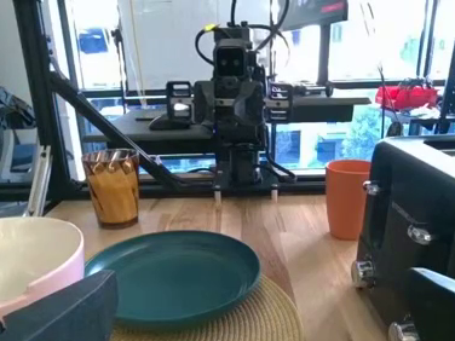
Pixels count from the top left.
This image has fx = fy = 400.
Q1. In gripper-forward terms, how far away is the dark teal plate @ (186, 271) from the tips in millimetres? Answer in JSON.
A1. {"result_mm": 327}

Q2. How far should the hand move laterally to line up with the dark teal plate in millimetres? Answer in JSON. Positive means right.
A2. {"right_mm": -62}

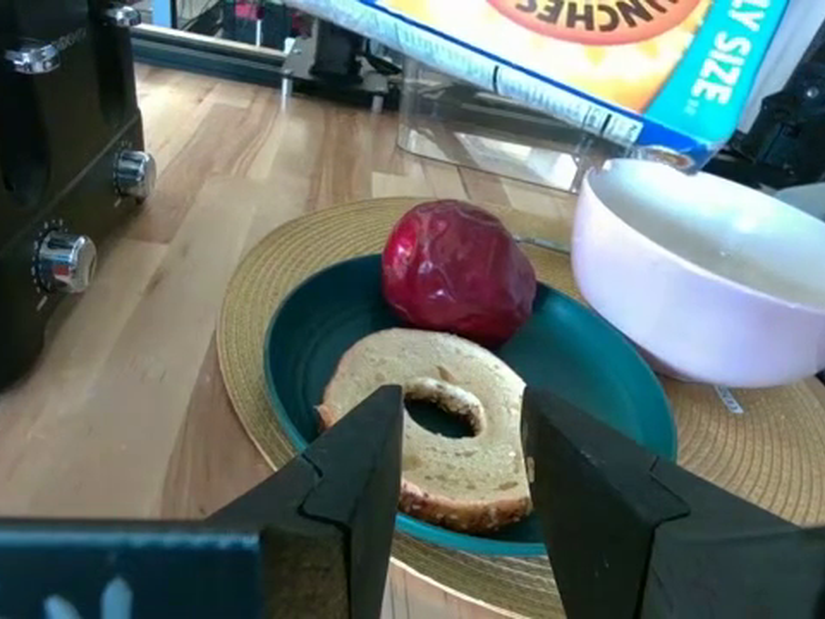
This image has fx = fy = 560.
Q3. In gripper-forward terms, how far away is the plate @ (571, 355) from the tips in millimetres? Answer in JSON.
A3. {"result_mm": 201}

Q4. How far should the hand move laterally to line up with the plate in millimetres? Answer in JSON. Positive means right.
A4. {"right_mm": 77}

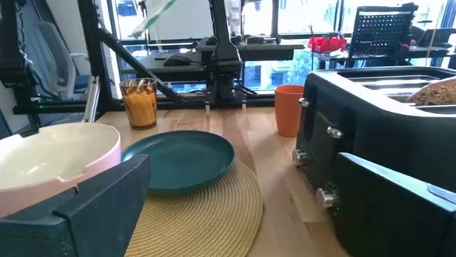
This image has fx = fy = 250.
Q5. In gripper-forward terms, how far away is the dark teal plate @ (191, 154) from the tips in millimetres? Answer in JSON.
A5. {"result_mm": 329}

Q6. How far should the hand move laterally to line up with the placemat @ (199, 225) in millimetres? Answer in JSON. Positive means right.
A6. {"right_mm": -39}

